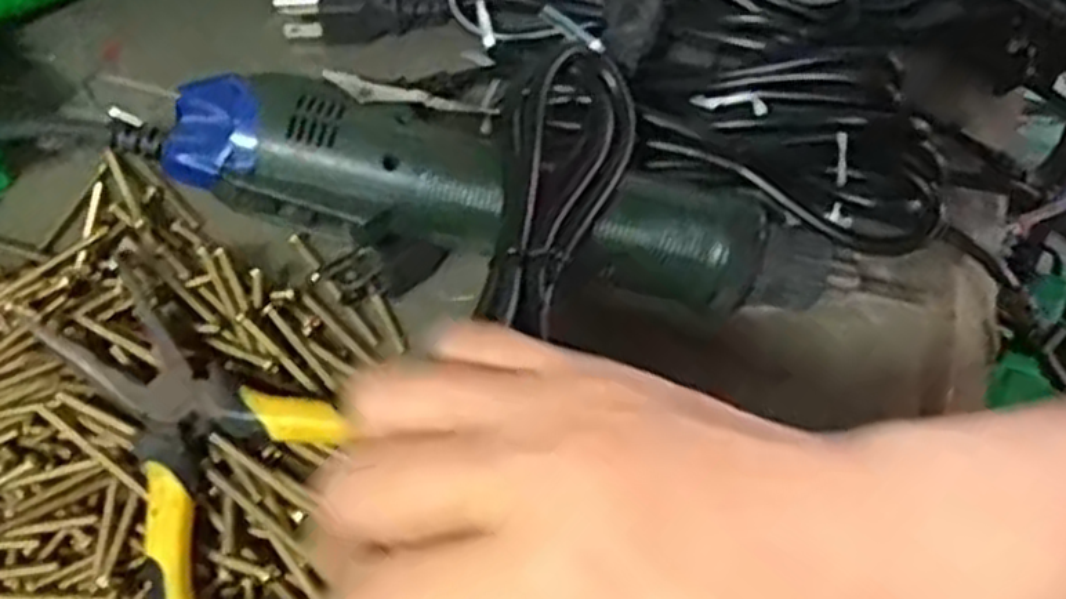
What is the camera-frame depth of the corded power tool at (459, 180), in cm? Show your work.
Edges: (176, 120), (823, 292)
True size across the view ≈ 22.4 cm
Apparent size = √((823 − 176)² + (292 − 120)²) = 669 px
Focal length ≈ 1010 px
Distance = focal length × true size ÷ apparent size = 1010 × 22.4 ÷ 669 = 33.8 cm
